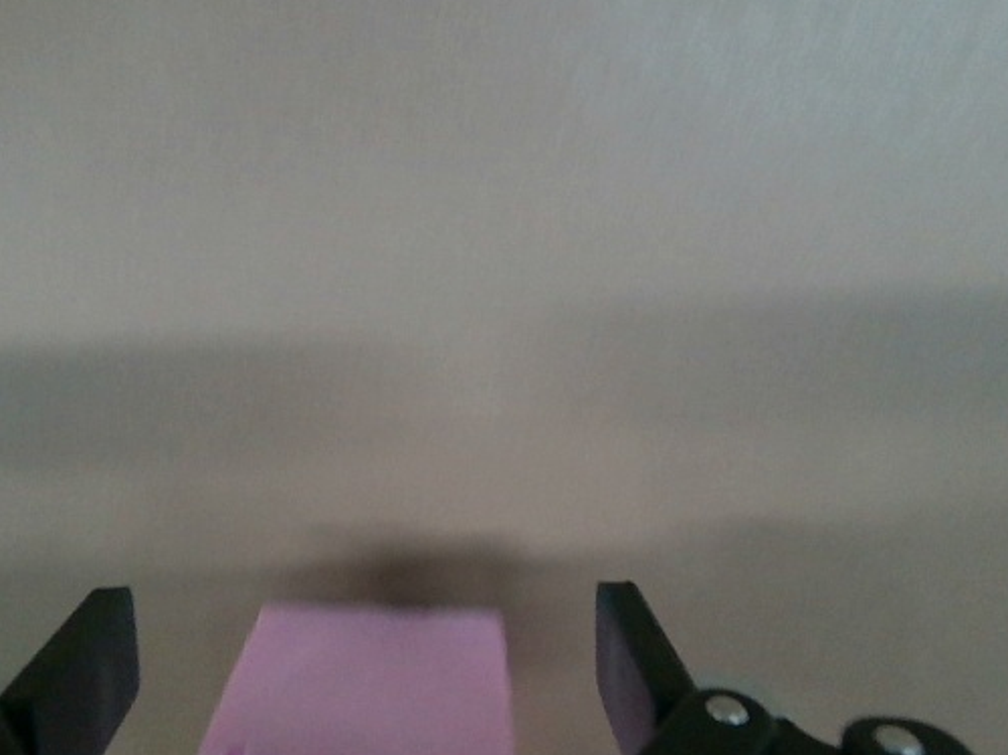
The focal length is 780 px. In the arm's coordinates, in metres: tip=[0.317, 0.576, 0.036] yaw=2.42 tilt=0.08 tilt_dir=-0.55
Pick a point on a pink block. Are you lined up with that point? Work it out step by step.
Pink block: at (364, 693)
Spot straight below the gripper: (391, 517)
Error right in the picture ≈ -0.001 m
Error up in the picture ≈ -0.022 m
Picture right, in the arm's axes = (cos(yaw), sin(yaw)) = (cos(2.42), sin(2.42)) = (-0.751, 0.661)
Picture up, in the arm's axes = (-sin(yaw), cos(yaw)) = (-0.661, -0.751)
Move = error right * picture right + error up * picture up = -0.001 * (-0.751, 0.661) + (-0.022) * (-0.661, -0.751) = (0.015, 0.016) m
New position = tip + move = (0.317, 0.576) + (0.015, 0.016) = (0.332, 0.592) m
Distance to move = sqrt(0.015^2 + 0.016^2) = 0.022 m
Lined up (within 0.02 m)? 0.022 >= 0.02, so no
